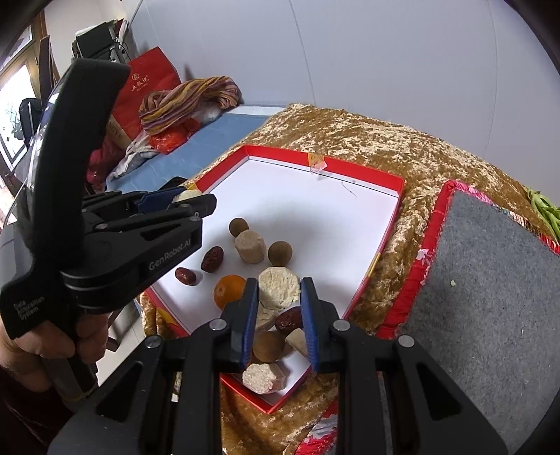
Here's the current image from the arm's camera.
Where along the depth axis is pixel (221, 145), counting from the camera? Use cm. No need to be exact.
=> 44 centimetres
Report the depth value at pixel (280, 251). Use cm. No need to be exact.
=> 20 centimetres
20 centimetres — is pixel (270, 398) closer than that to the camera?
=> yes
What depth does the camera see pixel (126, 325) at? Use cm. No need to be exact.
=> 84 centimetres
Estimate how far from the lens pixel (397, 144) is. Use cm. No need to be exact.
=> 29 centimetres
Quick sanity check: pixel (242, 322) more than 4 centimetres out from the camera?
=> yes
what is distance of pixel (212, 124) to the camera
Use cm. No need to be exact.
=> 57 centimetres
